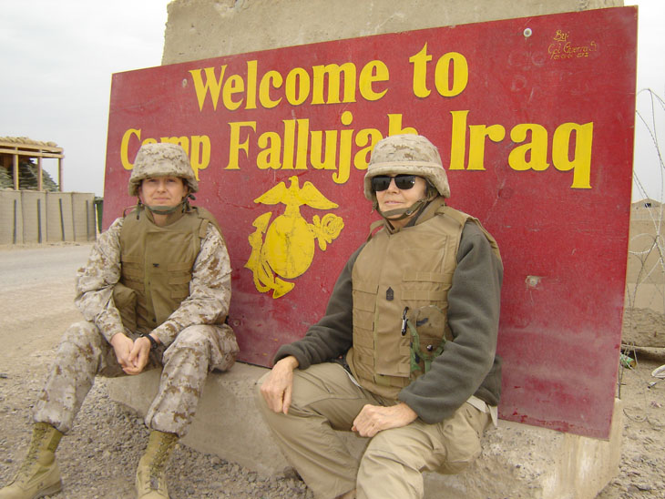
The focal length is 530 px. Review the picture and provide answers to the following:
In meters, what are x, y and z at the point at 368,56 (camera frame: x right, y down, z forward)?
(0.18, -0.95, 2.61)

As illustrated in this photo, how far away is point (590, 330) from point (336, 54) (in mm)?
1787

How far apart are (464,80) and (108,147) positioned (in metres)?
2.44

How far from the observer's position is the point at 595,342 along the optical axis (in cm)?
214

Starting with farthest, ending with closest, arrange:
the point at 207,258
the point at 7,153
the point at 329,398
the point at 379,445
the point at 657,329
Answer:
the point at 7,153 > the point at 657,329 > the point at 207,258 > the point at 329,398 > the point at 379,445

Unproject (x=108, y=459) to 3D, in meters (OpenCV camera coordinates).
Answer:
(-1.12, 1.06, 2.64)

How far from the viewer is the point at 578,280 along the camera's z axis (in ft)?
7.08

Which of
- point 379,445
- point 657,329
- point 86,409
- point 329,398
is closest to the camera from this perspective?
point 379,445

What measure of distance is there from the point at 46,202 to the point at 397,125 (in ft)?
40.6

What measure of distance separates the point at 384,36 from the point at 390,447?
6.20 feet

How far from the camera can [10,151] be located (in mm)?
14484

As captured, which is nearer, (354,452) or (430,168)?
(430,168)

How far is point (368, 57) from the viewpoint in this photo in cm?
261

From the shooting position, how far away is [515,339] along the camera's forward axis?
7.47ft

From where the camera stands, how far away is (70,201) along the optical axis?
13297 millimetres

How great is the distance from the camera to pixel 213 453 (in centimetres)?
279

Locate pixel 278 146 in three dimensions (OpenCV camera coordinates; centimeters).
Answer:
(-30, -57, 292)

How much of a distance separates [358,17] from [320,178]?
887 mm

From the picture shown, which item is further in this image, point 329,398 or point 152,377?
point 152,377

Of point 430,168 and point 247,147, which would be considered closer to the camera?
point 430,168

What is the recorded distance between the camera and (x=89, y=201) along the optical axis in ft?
45.5

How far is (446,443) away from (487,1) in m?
1.95

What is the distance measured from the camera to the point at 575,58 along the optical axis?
2.15 meters
